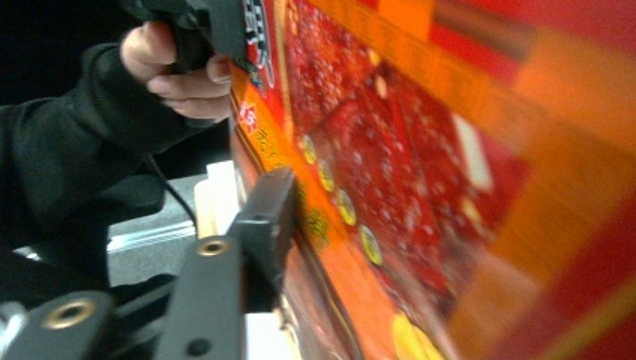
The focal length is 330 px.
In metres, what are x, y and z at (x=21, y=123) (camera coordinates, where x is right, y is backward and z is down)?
(-0.293, -0.321, -0.056)

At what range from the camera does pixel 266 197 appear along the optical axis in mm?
90

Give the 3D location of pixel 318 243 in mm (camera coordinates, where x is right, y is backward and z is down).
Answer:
(0, -103, 20)

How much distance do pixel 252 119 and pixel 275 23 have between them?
0.049m

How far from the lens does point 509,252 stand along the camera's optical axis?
52mm

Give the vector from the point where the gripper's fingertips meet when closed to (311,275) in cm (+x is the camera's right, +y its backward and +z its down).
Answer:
(-1.1, -1.5, 3.1)

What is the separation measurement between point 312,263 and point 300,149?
0.150 ft

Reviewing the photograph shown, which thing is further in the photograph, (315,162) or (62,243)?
(62,243)

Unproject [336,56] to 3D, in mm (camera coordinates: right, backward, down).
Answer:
(5, -79, -30)

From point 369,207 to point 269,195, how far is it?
0.028 meters

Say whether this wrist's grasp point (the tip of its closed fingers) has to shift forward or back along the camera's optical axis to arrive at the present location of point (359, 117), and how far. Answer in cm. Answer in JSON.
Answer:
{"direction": "back", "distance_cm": 3.5}

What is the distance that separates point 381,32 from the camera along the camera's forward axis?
0.064 metres

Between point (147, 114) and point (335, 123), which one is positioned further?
point (147, 114)

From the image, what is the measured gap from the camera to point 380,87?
0.224 ft

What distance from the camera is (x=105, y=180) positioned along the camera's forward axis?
335 mm

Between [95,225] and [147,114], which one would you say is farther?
[95,225]

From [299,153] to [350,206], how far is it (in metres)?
0.022

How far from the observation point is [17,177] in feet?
1.084

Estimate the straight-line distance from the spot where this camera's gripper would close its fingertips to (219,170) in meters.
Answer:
0.517

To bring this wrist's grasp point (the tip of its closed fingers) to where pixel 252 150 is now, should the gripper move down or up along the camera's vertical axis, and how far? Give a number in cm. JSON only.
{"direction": "up", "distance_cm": 2.0}

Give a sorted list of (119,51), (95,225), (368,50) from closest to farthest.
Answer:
(368,50), (119,51), (95,225)

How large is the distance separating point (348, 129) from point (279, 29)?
0.145 feet

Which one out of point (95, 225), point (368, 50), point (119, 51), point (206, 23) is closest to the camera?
point (368, 50)

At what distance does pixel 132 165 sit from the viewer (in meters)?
0.327

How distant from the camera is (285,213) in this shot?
9.1 centimetres

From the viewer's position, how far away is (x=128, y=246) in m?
1.277

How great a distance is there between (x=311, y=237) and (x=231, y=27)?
8.4 cm
